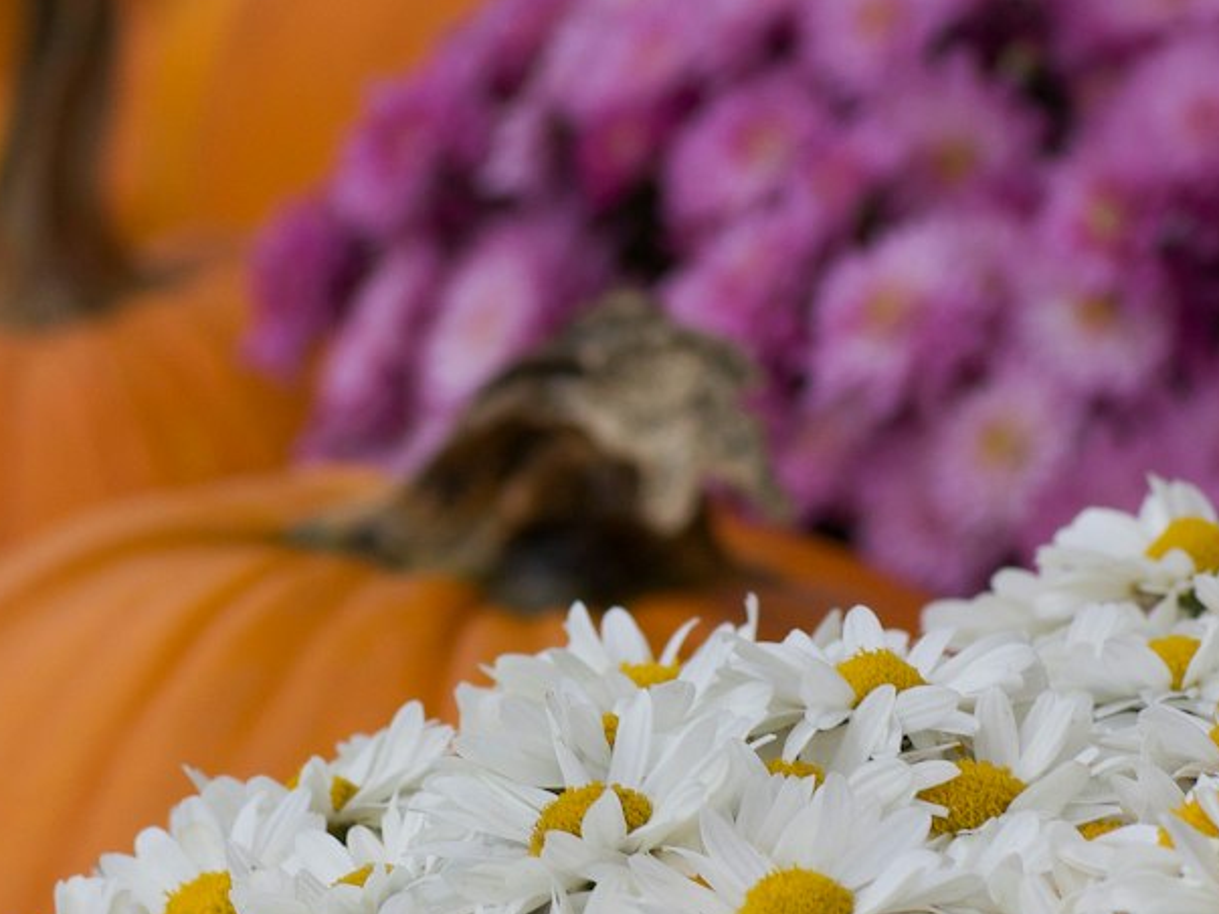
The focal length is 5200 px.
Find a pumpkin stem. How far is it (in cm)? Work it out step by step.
Location: (581, 470)
Edges: (308, 542), (744, 403)
Apparent size = √((744 - 308)² + (542 - 403)²) = 458 px
Physical size ≈ 8.0 cm
Depth = focal length × physical size / apparent size = 5200 × 8.0 / 458 = 90.8 cm
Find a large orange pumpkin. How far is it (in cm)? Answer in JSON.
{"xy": [81, 773], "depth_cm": 92.7}
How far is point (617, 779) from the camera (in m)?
0.740
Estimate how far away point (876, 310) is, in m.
1.014
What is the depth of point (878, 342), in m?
1.011
